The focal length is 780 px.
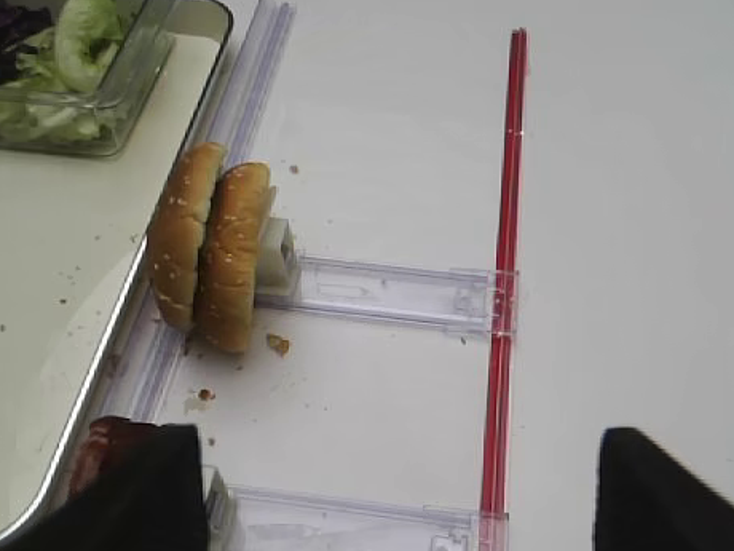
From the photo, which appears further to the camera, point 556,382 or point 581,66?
point 581,66

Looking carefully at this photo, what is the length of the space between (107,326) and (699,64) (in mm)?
406

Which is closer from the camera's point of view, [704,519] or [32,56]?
[704,519]

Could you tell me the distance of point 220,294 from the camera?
33.6 cm

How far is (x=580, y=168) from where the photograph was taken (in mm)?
459

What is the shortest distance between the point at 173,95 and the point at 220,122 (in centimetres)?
4.1

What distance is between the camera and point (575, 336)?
1.283 ft

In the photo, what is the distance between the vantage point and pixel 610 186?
1.478 feet

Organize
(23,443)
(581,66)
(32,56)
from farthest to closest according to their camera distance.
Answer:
(581,66), (32,56), (23,443)

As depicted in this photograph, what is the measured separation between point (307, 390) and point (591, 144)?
234 mm

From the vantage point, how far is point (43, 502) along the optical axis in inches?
12.93

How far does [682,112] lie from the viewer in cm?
48.6

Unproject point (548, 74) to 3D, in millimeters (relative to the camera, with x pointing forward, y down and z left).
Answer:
(510, -133, -119)

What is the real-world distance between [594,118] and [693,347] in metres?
0.168

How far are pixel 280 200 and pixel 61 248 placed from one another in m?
0.119

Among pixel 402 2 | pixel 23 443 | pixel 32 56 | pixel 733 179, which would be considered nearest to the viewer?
pixel 23 443

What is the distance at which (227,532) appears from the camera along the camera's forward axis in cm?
10.9

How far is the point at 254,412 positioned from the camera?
1.214 feet

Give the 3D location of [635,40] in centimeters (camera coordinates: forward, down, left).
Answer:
(52.9, -16.1, -18.5)

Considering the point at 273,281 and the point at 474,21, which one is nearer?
the point at 273,281

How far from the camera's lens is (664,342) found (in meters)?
0.387

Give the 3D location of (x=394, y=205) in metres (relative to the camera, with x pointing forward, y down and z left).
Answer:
(0.444, -0.040, -0.016)

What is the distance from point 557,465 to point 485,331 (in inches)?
2.99
